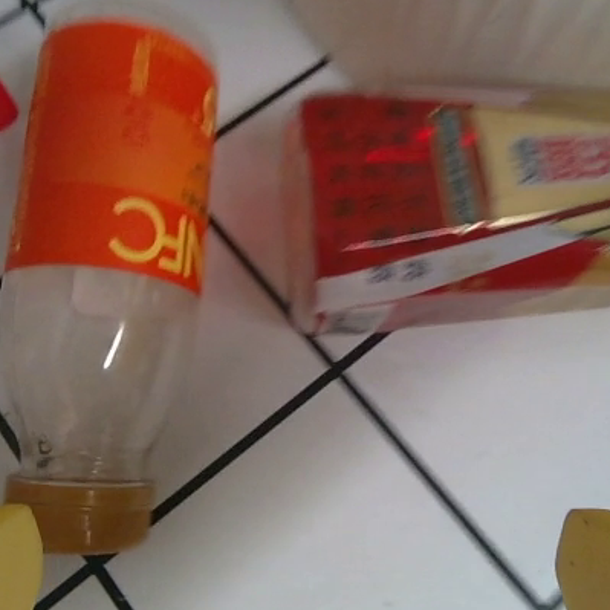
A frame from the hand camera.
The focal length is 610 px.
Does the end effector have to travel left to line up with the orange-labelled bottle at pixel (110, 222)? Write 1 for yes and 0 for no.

1

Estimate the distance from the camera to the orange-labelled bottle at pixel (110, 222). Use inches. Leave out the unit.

6.4

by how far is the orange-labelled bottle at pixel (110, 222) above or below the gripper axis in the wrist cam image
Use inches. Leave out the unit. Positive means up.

0.9

